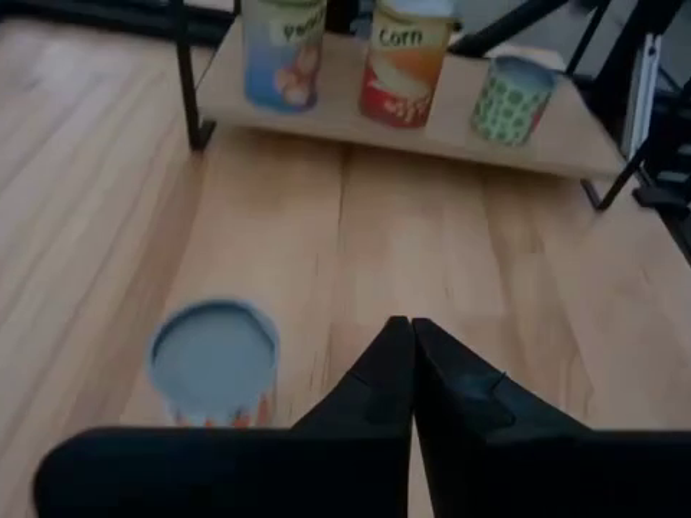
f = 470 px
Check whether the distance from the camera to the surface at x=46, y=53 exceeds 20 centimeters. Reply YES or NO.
YES
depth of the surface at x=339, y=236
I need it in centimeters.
Roughly 39.1 centimeters.
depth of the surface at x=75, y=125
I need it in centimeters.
44.5 centimeters from the camera.
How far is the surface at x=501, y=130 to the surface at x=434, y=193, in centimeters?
Around 8.6 centimeters, point to point.
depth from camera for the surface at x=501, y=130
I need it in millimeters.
Close to 428 millimeters.
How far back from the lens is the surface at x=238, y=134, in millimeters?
It's 468 millimeters away.
